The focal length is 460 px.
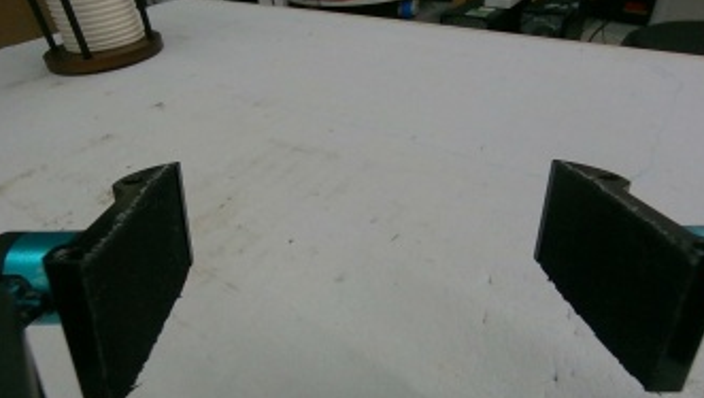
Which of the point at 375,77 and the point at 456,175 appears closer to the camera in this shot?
the point at 456,175

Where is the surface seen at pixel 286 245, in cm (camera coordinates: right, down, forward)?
(-2.8, 2.0, 19.3)

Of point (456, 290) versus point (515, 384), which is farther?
point (456, 290)

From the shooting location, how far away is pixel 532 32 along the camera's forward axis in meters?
1.552

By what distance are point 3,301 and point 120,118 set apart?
0.287m

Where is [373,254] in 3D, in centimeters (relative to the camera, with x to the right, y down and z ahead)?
(0.8, 2.2, 18.7)

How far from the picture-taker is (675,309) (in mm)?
74

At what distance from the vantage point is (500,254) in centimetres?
18.3

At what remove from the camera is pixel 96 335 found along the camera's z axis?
65 mm

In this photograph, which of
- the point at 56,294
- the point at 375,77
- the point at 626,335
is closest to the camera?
the point at 56,294

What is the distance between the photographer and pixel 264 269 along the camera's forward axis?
182mm

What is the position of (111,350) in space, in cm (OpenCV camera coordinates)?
(-3.8, 2.4, 6.9)

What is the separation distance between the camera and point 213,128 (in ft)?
0.948

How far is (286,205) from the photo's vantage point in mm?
217

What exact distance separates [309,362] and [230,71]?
29.1 centimetres

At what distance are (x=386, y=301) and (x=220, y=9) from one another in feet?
1.633

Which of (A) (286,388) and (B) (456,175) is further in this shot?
(B) (456,175)

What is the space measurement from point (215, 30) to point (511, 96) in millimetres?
321

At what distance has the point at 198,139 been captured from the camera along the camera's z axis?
27.9cm

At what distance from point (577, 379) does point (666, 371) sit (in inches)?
2.65

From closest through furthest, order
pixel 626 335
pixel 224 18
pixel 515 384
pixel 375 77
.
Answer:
pixel 626 335 < pixel 515 384 < pixel 375 77 < pixel 224 18

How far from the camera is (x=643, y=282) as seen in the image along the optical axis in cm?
8.0
